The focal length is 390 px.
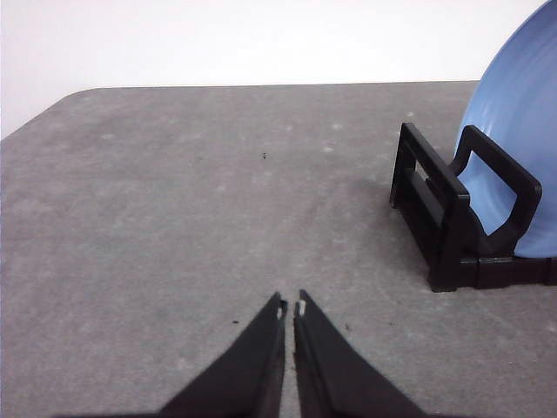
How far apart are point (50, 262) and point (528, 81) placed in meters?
0.42

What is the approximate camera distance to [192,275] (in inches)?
11.78

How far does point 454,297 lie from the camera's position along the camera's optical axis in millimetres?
276

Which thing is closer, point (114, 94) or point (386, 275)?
point (386, 275)

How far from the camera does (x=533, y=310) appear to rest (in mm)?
265

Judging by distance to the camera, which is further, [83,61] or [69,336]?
[83,61]

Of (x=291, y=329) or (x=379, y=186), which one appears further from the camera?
(x=379, y=186)

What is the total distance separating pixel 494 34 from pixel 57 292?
0.71 metres

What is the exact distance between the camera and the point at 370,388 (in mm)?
75

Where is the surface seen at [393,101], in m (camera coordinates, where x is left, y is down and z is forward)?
(-0.163, -0.167, 0.619)

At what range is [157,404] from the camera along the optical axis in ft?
0.71

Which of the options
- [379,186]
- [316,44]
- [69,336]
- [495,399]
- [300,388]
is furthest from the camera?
[316,44]

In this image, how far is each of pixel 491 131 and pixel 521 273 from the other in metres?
0.14

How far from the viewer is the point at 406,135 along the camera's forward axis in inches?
13.19

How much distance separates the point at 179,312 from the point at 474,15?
64.1 cm

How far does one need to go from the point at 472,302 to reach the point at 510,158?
10.4 centimetres

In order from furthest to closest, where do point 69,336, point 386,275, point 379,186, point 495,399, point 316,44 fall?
point 316,44, point 379,186, point 386,275, point 69,336, point 495,399

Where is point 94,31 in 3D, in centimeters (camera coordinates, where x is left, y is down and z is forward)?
(32.2, -29.1, 65.4)

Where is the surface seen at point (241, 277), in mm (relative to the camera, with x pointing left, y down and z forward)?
(36, 52, 296)

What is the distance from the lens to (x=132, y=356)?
0.24 m

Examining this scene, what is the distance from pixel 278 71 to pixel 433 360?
0.56 metres

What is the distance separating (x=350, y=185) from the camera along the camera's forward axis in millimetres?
407

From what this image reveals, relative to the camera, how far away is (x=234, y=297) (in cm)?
28.0
